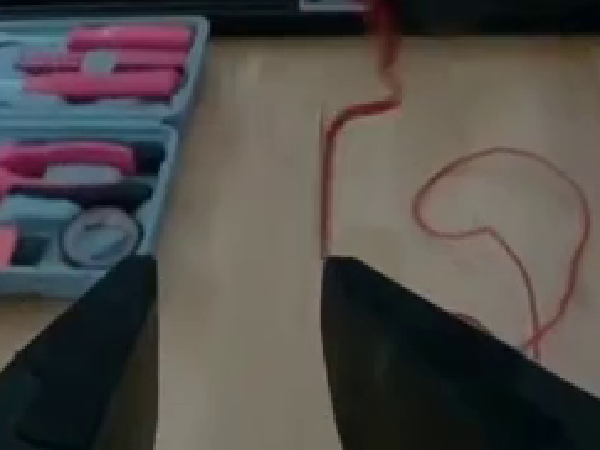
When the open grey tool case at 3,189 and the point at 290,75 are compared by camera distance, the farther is the point at 290,75.
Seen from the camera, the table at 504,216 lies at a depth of 0.44 m.
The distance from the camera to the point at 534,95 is 0.52 m.
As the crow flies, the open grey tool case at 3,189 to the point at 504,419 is 0.41 m.
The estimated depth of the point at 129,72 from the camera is 0.52 m.
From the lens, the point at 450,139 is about 0.49 m away.
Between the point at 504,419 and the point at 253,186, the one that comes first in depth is the point at 504,419.
